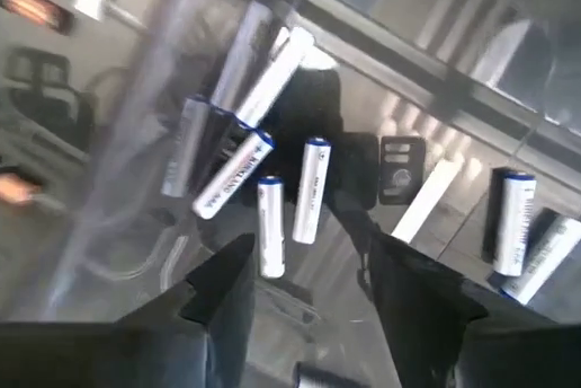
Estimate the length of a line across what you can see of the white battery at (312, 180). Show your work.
Real size ≈ 4.6 cm
Opposite edges: (302, 243), (319, 138)
Apparent size = sqrt((319 - 302)^2 + (243 - 138)^2) = 106 px
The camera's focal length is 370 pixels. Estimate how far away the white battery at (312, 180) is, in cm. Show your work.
Distance from the camera = focal length * real size / apparent size = 370 * 4.6 / 106 = 16.1 cm
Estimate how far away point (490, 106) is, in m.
0.151
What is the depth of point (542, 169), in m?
0.156
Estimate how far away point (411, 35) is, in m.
0.146
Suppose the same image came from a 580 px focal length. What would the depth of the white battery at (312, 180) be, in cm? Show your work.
Distance from the camera = focal length * real size / apparent size = 580 * 4.6 / 106 = 25.2 cm
